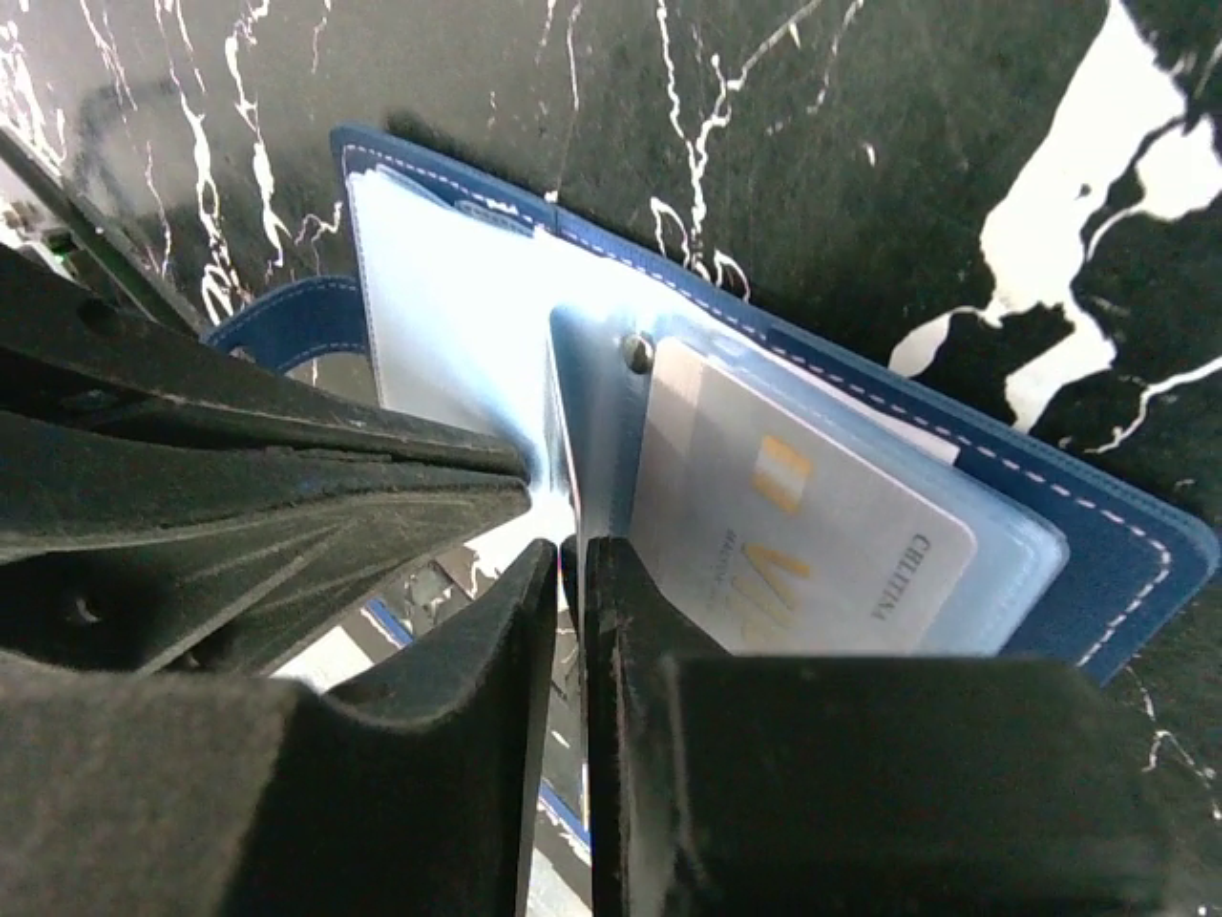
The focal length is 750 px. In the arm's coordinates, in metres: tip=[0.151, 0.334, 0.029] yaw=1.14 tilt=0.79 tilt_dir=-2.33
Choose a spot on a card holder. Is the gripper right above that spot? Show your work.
Card holder: at (1142, 554)
Going straight down, the gripper lands at: (584, 541)
Offset right in the picture: about 0.082 m
Offset up in the picture: about 0.046 m
Picture right, in the arm's axes = (cos(yaw), sin(yaw)) = (cos(1.14), sin(1.14)) = (0.418, 0.909)
Picture up, in the arm's axes = (-sin(yaw), cos(yaw)) = (-0.909, 0.418)
Move = offset right * picture right + offset up * picture up = 0.082 * (0.418, 0.909) + 0.046 * (-0.909, 0.418) = (-0.008, 0.094) m
New position = tip + move = (0.151, 0.334) + (-0.008, 0.094) = (0.143, 0.428) m
Length of the move = sqrt((-0.008)^2 + 0.094^2) = 0.094 m
Lined up (within 0.02 m)? 0.094 >= 0.02, so no
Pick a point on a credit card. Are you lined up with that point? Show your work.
Credit card: at (770, 533)
Going straight down, the gripper lands at: (584, 541)
Offset right in the picture: about 0.039 m
Offset up in the picture: about 0.025 m
Picture right, in the arm's axes = (cos(yaw), sin(yaw)) = (cos(1.14), sin(1.14)) = (0.418, 0.909)
Picture up, in the arm's axes = (-sin(yaw), cos(yaw)) = (-0.909, 0.418)
Move = offset right * picture right + offset up * picture up = 0.039 * (0.418, 0.909) + 0.025 * (-0.909, 0.418) = (-0.006, 0.046) m
New position = tip + move = (0.151, 0.334) + (-0.006, 0.046) = (0.145, 0.380) m
Length of the move = sqrt((-0.006)^2 + 0.046^2) = 0.046 m
Lined up (within 0.02 m)? 0.046 >= 0.02, so no
